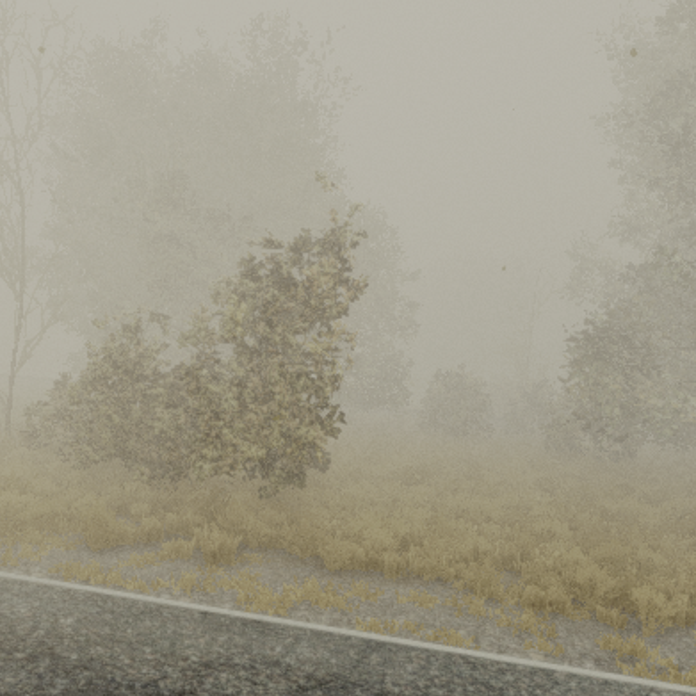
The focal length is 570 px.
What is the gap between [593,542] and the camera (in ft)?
31.8

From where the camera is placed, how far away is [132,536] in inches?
328

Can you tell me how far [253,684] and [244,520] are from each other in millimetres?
4264

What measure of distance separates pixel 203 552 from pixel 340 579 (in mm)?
1974

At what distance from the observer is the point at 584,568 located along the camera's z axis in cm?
819

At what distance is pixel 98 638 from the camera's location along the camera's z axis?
5.02 metres

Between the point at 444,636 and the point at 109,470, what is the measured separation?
9.66 m

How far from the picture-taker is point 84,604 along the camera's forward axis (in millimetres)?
5768

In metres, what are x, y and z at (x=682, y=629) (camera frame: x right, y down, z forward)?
(4.21, 3.58, 7.24)

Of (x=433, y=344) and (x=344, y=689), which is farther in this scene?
(x=433, y=344)

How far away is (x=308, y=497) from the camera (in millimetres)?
11329

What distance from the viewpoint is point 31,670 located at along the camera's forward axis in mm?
4331

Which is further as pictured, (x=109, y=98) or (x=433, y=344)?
(x=433, y=344)

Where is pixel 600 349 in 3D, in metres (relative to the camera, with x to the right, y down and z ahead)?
(7.94, 0.14, 18.55)

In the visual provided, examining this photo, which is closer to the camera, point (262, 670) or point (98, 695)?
point (98, 695)

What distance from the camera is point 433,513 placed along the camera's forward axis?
11.5 metres

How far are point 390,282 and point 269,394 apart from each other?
2135cm

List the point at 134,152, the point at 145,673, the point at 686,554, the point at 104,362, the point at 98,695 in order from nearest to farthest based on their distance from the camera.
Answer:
the point at 98,695 → the point at 145,673 → the point at 686,554 → the point at 104,362 → the point at 134,152

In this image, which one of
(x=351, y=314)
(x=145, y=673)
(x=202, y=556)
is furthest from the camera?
(x=351, y=314)

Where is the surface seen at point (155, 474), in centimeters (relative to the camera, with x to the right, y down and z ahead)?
(-438, 290, 1253)
